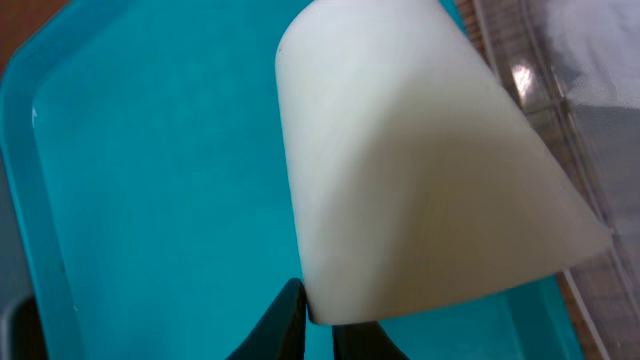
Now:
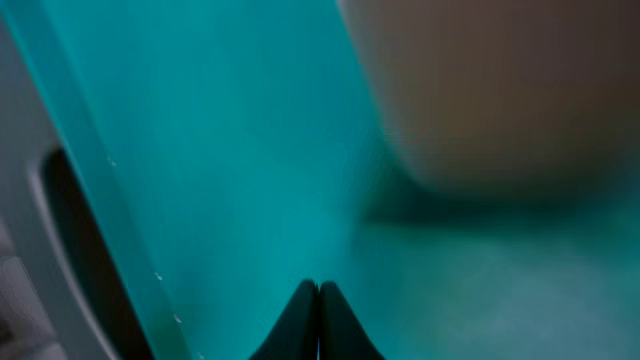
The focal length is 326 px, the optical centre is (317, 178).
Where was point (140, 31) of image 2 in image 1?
[118, 219]
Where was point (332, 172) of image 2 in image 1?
[243, 333]
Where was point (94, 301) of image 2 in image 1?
out of view
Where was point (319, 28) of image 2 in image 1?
[235, 243]
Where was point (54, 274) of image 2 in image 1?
out of view
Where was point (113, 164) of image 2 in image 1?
[76, 310]
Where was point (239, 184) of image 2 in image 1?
[179, 336]
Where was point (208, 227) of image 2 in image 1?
out of view
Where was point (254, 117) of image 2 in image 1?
[193, 290]
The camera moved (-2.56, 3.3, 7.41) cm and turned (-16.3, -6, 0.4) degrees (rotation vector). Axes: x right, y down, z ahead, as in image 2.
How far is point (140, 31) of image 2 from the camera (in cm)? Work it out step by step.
In image 1: (118, 219)
Lens distortion: small
With the camera's turn undone = (118, 219) rotated by (16.3, 6, -0.4) degrees = (162, 127)
Disparity in y = 127 − 31 = 96 px
Pixels from centre = 127 − 178 = -51 px
Depth = (focal length × move down − pixels from centre × move ahead) / disparity = (326 × 3.3 − (-51) × 7.41) / 96 = (1075.8 − (-377.91)) / 96 = 1453.71 / 96 = 15.1 cm
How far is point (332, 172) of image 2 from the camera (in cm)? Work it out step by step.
In image 1: (243, 333)
Lens distortion: small
With the camera's turn undone = (243, 333) rotated by (16.3, 6, -0.4) degrees = (284, 229)
Disparity in y = 229 − 172 = 57 px
Pixels from centre = 229 − 178 = 51 px
Depth = (focal length × move down − pixels from centre × move ahead) / disparity = (326 × 3.3 − 51 × 7.41) / 57 = (1075.8 − 377.91) / 57 = 697.89 / 57 = 12.2 cm
